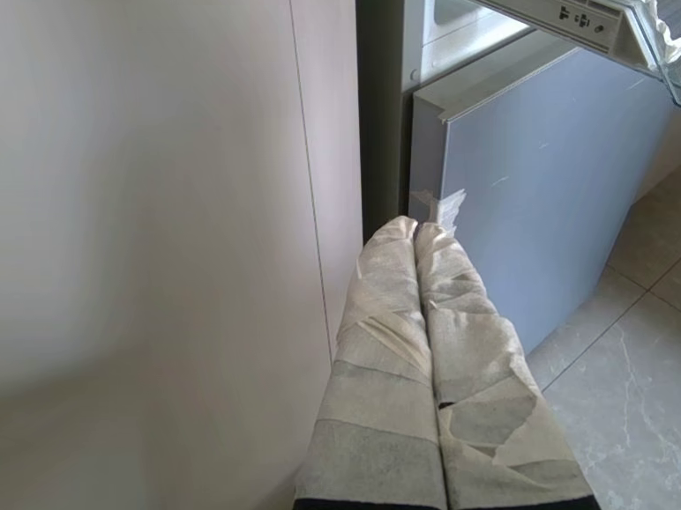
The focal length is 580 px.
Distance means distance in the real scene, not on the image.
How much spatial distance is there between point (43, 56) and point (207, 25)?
0.112 metres

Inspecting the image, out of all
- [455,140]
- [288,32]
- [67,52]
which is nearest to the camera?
[67,52]

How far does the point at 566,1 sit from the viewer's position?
47.2cm

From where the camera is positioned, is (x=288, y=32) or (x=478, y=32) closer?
(x=288, y=32)

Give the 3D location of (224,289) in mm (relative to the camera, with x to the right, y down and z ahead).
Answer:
(-118, 34, 589)

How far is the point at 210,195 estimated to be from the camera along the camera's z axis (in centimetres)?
50.7

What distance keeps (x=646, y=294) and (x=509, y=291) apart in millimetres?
632

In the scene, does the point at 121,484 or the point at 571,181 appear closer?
the point at 121,484

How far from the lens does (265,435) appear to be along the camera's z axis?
822 mm

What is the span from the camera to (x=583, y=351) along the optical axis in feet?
4.102

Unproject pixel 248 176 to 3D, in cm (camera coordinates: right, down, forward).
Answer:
(-8.3, -7.0, 52.4)

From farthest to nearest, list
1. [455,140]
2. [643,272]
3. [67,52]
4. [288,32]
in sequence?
1. [643,272]
2. [455,140]
3. [288,32]
4. [67,52]

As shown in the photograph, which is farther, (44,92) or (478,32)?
(478,32)

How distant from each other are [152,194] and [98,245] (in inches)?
2.26

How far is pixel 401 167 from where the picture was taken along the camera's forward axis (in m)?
0.637

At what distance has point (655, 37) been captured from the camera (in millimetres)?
442

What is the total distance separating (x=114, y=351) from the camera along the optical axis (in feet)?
1.753

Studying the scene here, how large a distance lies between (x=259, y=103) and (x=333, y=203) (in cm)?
16.8

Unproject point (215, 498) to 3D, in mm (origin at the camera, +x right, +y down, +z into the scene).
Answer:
(-180, 348, 827)

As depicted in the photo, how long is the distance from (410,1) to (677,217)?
129.5 centimetres

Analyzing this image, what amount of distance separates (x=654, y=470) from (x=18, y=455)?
1.069 meters

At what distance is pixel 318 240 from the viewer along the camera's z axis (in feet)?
2.126

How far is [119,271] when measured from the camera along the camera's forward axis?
0.488 metres
